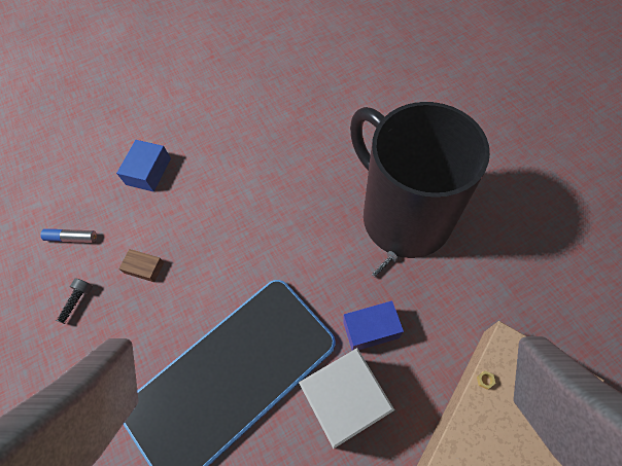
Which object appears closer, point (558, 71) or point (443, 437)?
point (443, 437)

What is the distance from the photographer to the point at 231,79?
1.512 ft

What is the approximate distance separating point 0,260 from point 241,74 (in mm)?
280

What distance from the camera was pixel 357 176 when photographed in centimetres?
40.3

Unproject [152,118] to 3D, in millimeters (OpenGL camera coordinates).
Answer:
(-156, 113, -443)

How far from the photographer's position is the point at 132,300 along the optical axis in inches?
14.26

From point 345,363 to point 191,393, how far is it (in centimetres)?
11.7

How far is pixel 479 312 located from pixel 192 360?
8.71 inches

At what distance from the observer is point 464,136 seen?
314 millimetres

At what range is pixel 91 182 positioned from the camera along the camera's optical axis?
41.4 centimetres

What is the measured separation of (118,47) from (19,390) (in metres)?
0.353

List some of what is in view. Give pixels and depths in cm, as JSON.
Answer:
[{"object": "phone", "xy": [227, 382], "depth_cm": 32.3}, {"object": "cube", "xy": [346, 397], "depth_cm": 28.1}, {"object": "bolt", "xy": [385, 262], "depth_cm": 35.9}, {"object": "box", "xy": [488, 424], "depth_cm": 27.8}, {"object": "nut", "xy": [489, 375], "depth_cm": 28.7}, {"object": "mug", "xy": [421, 164], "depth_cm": 37.0}]

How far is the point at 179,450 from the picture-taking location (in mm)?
306

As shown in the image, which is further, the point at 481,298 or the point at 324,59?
the point at 324,59

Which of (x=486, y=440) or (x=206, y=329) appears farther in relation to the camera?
(x=206, y=329)

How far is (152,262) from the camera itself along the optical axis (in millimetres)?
364

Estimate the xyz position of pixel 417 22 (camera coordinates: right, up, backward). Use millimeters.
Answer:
(116, 230, -485)

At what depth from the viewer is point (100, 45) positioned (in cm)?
49.1
